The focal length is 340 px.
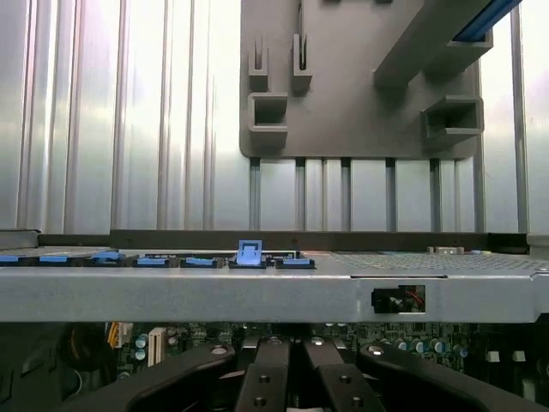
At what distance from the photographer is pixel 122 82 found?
0.294m

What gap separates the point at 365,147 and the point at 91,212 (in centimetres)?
24.2

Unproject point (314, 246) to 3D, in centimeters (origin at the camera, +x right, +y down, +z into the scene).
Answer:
(3.3, 3.0, 27.7)

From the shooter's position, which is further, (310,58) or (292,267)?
(310,58)

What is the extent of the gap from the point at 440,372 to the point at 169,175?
0.829 ft

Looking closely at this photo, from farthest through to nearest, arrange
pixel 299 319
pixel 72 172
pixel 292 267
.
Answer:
pixel 72 172 > pixel 292 267 > pixel 299 319

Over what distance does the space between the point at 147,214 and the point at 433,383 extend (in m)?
0.254

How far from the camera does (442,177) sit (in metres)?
0.299

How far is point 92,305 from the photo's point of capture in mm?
118

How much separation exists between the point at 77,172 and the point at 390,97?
280 mm

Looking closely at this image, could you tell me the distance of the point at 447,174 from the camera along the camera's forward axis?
30.0cm

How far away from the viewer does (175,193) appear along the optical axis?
28.9 cm

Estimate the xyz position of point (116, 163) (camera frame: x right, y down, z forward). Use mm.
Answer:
(-136, -40, 289)

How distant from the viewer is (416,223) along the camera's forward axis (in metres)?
0.295

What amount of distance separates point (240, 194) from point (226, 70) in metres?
0.110

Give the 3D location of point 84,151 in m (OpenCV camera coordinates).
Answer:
(-0.163, -0.050, 0.289)

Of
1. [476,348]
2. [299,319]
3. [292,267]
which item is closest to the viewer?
[299,319]

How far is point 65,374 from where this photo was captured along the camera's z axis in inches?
8.21

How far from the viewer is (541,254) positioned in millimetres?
229

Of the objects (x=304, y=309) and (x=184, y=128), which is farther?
(x=184, y=128)

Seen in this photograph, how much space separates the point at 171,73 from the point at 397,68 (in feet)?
0.625

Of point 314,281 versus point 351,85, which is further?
point 351,85

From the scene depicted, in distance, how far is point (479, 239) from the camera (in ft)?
0.913
